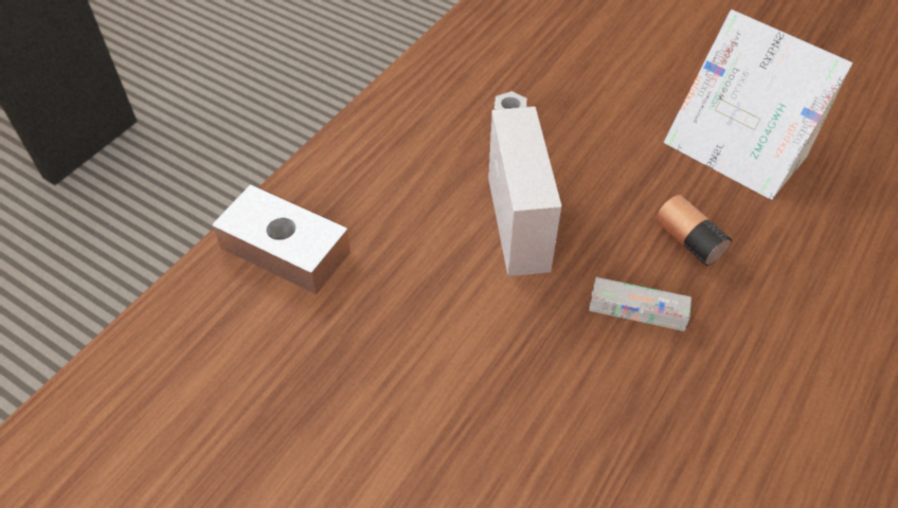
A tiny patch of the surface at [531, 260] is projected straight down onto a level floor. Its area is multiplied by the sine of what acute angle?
~0 degrees

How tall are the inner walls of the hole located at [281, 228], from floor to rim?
~2.1 cm

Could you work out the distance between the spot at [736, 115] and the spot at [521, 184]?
~20.5 cm

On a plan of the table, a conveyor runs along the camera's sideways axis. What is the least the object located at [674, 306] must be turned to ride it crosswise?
~75 degrees

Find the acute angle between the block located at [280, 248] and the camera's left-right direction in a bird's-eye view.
~29 degrees

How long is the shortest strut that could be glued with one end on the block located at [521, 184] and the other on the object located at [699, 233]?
~8.4 cm

